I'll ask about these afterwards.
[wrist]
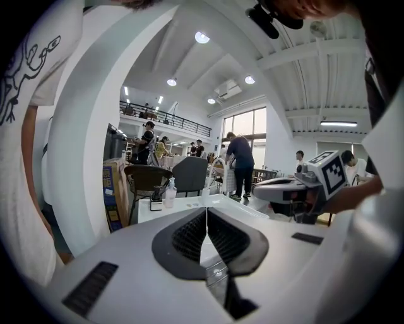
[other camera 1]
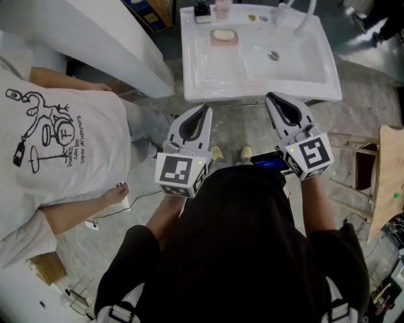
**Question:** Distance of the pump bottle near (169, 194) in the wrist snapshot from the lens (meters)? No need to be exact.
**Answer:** ~0.5 meters

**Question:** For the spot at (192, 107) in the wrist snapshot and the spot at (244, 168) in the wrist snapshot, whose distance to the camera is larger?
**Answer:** the spot at (192, 107) in the wrist snapshot

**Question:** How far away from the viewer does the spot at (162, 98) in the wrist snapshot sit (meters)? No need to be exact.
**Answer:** ~5.0 meters

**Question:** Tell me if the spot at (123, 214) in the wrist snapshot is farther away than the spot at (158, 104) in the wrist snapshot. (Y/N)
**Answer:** N

